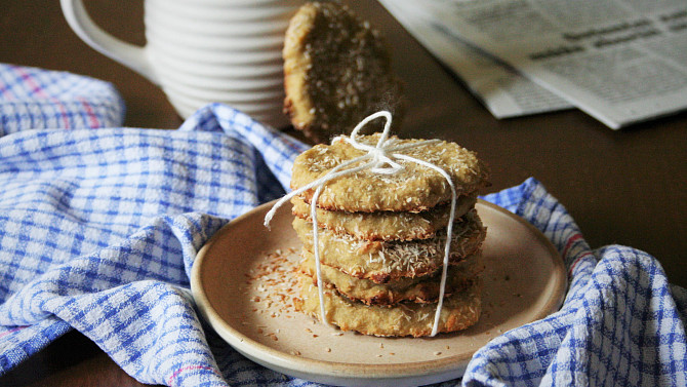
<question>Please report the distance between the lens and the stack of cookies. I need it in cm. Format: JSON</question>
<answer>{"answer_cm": 41.3}</answer>
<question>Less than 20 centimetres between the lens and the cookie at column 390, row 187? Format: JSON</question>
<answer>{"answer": false}</answer>
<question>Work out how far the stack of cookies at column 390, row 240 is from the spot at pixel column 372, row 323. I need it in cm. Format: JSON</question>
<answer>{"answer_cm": 3.4}</answer>
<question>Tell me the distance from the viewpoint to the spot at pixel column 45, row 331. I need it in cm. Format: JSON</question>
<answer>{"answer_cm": 43.5}</answer>
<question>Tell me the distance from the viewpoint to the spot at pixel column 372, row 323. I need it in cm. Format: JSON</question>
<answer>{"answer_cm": 42.1}</answer>
